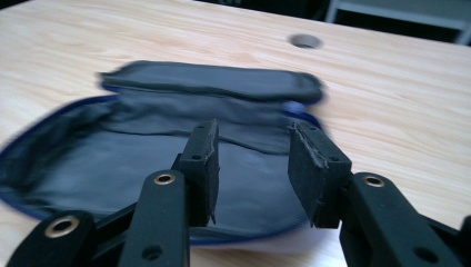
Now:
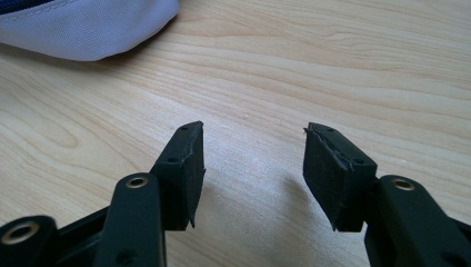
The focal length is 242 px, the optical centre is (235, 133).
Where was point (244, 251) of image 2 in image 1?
out of view
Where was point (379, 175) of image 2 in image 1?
on the gripper
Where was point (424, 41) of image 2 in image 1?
[409, 175]
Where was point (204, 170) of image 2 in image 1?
on the gripper
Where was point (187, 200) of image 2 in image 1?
on the gripper
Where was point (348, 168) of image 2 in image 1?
on the gripper
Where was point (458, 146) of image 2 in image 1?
out of view
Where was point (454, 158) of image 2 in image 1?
out of view
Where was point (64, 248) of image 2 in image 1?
on the gripper
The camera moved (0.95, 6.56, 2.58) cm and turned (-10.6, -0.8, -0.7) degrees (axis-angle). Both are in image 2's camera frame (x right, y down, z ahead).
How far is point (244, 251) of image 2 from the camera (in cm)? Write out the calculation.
Match in image 1: out of view, so can't triangulate
Estimated depth ~ 9.7 cm
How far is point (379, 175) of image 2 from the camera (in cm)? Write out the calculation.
Match in image 1: it moves with the camera, so can't triangulate
Estimated depth ~ 11.5 cm
